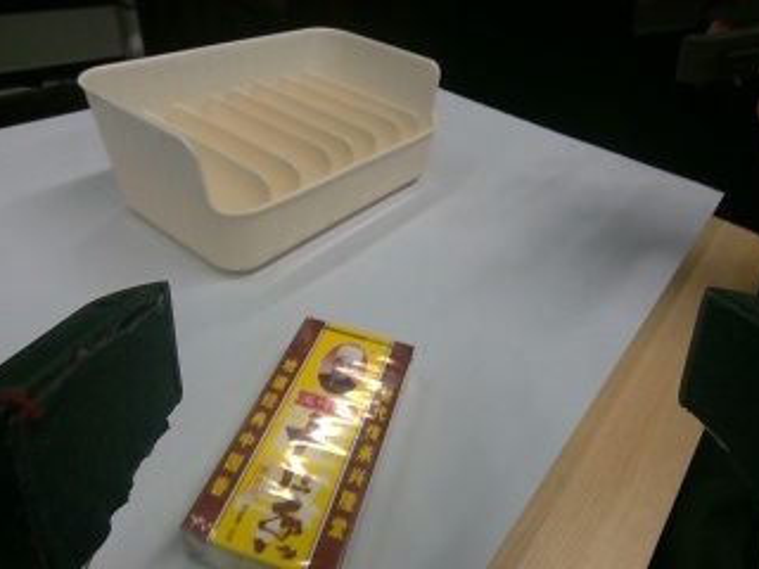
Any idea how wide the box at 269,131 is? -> 246 millimetres
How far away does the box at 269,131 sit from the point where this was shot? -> 358 millimetres
